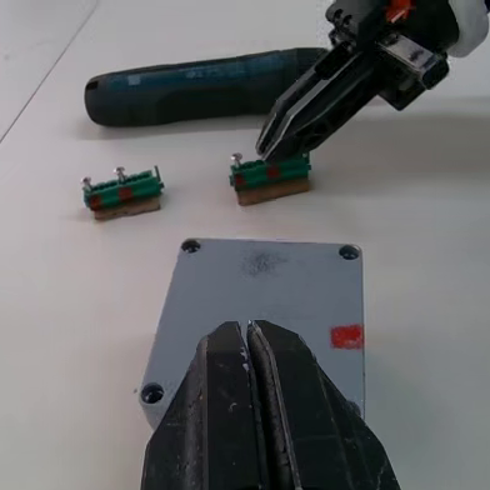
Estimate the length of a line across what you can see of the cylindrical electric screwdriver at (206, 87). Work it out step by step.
True size ≈ 3.7 cm
Opposite edges: (203, 60), (210, 117)
Size in pixels = √((210 − 203)² + (117 − 60)²) = 57 px
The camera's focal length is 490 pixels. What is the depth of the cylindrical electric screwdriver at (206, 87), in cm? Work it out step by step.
Depth = focal length × true size ÷ size in pixels = 490 × 3.7 ÷ 57 = 31.8 cm
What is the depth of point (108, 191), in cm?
28.9
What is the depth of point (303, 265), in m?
0.181
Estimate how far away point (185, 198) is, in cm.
30.0
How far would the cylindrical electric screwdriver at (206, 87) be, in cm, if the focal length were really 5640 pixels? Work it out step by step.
Depth = focal length × true size ÷ size in pixels = 5640 × 3.7 ÷ 57 = 366.1 cm
